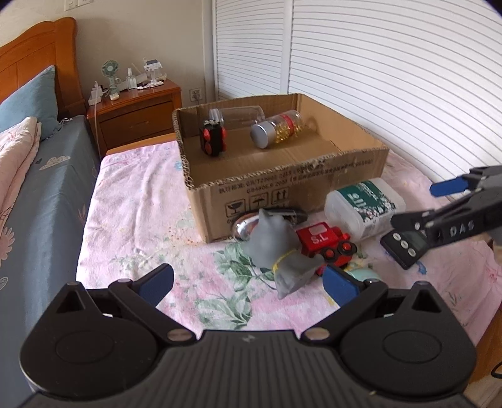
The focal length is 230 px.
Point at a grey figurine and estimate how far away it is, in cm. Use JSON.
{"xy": [279, 248], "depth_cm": 19.5}
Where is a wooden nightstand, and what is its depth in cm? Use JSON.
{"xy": [138, 110], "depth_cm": 93.8}
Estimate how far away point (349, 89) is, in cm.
56.5
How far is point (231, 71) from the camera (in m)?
1.163
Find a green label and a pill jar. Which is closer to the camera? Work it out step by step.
Green label: pixel (364, 206), depth ≈ 23.2 cm
Pill jar: pixel (276, 130), depth ≈ 34.4 cm
Depths: 23.2 < 34.4
Answer: green label
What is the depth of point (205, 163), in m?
0.325
